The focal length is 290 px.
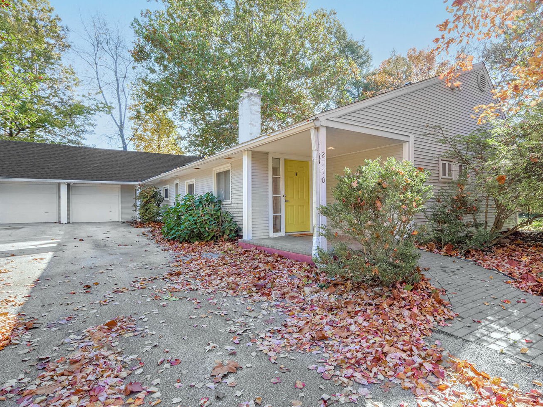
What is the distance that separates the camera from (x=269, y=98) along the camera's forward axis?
15.3 m

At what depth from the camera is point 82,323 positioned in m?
3.59

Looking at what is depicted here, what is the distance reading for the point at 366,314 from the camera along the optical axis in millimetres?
3440

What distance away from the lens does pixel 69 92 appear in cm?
2108

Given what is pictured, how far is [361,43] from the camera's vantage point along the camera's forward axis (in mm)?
19274

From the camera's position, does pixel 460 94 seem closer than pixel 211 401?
No

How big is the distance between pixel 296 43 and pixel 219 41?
445cm

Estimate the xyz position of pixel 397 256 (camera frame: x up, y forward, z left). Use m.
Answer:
(-0.74, 3.92, -1.78)

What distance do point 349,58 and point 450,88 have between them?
42.2 feet

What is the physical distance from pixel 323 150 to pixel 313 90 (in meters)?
13.0

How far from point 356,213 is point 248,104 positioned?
5.92m

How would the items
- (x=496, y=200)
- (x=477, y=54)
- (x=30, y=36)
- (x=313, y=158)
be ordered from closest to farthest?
(x=313, y=158), (x=496, y=200), (x=477, y=54), (x=30, y=36)

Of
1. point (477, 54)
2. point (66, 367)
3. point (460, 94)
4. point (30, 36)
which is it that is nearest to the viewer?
point (66, 367)

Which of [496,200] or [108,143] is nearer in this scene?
[496,200]

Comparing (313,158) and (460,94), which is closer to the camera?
(313,158)

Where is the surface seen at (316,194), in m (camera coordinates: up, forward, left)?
(0.17, 5.14, -0.84)

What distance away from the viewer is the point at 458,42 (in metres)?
5.17

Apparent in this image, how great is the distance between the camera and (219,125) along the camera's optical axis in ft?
54.8

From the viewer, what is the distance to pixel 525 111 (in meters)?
5.76

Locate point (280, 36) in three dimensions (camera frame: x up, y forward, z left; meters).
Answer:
(9.59, 16.14, -0.56)

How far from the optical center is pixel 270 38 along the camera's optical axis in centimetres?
1601

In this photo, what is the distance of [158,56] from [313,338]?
17.6 metres

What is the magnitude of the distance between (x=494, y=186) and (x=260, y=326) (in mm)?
5811
